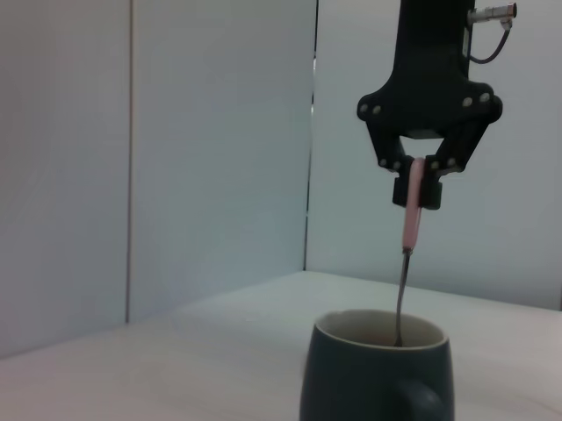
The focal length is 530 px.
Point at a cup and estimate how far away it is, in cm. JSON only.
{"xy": [377, 374], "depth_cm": 28.4}
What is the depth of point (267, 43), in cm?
80.1
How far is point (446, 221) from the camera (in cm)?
84.5
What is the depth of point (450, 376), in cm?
30.4
